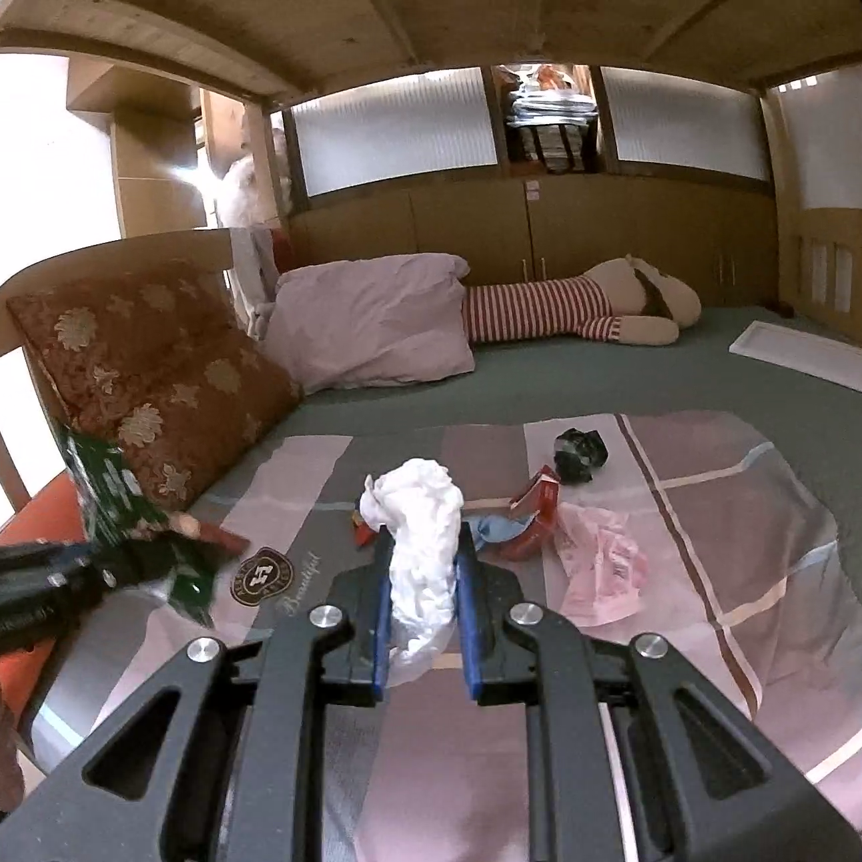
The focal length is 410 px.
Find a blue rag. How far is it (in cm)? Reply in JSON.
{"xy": [496, 526], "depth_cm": 36.4}
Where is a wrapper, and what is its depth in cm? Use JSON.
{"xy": [113, 486], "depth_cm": 15.5}
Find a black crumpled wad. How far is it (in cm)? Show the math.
Pixel: (579, 454)
Opposite edges: (579, 430), (581, 483)
Size in pixels = √((581 - 579)² + (483 - 430)²) = 53 px
Physical size ≈ 6.2 cm
Distance from the camera = focal length × physical size / size in pixels = 410 × 6.2 / 53 = 48.0 cm
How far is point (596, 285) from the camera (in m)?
0.98
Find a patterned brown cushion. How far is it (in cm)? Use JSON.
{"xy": [153, 373], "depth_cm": 54.4}
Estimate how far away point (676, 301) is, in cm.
90.8
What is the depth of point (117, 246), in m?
0.57
